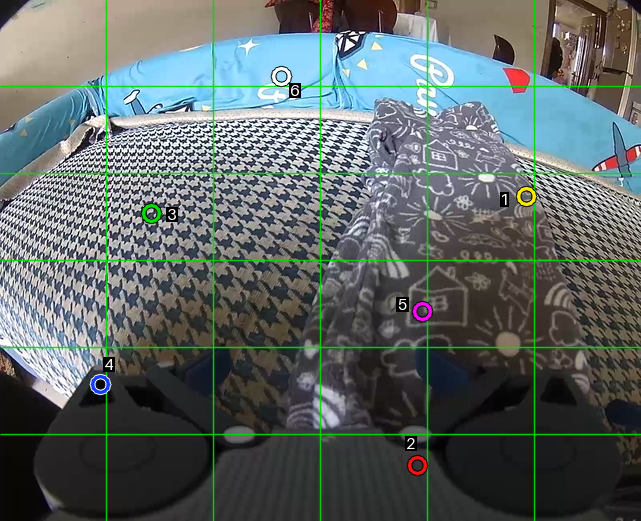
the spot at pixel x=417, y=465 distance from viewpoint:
5 cm
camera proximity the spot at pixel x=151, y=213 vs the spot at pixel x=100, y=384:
The spot at pixel x=100, y=384
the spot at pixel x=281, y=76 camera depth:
48 cm
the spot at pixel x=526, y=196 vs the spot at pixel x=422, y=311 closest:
The spot at pixel x=422, y=311
